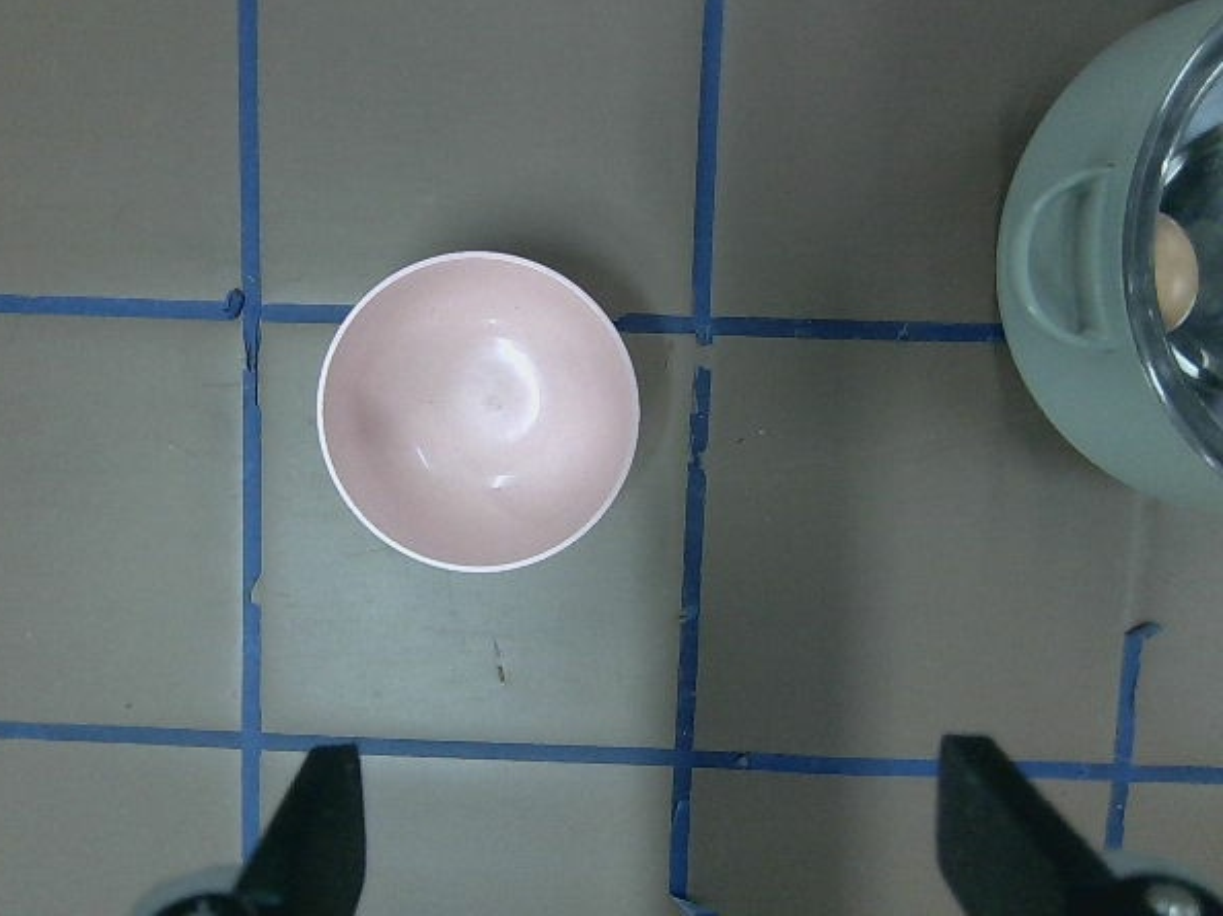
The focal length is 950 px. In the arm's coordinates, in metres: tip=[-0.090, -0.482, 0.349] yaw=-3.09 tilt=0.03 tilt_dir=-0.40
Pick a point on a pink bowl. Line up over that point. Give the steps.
Pink bowl: at (478, 385)
Where the gripper would land: (613, 492)
Error right in the picture ~ -0.070 m
Error up in the picture ~ 0.047 m
Picture right, in the arm's axes = (cos(yaw), sin(yaw)) = (cos(-3.09), sin(-3.09)) = (-0.999, -0.052)
Picture up, in the arm's axes = (-sin(yaw), cos(yaw)) = (0.052, -0.999)
Move = error right * picture right + error up * picture up = -0.070 * (-0.999, -0.052) + 0.047 * (0.052, -0.999) = (0.072, -0.043) m
New position = tip + move = (-0.090, -0.482) + (0.072, -0.043) = (-0.018, -0.525) m
Distance to move = sqrt(0.072**2 + (-0.043)**2) = 0.084 m
Lined up before moving (within 0.02 m)? 0.084 >= 0.02, so no
